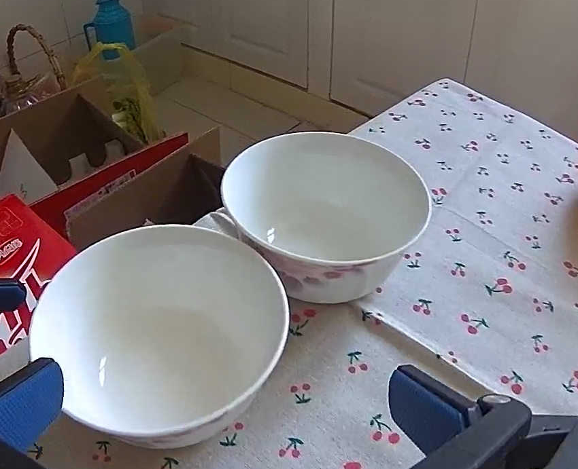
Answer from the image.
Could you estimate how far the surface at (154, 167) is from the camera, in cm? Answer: Roughly 69.5 cm
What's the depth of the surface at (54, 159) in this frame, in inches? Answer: Roughly 37.3 in
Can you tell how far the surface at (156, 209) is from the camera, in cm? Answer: Roughly 74.2 cm
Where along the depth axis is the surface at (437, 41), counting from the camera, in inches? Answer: Roughly 41.0 in
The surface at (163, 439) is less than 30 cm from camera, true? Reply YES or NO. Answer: YES
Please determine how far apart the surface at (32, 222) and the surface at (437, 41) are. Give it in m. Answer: Roughly 0.914 m
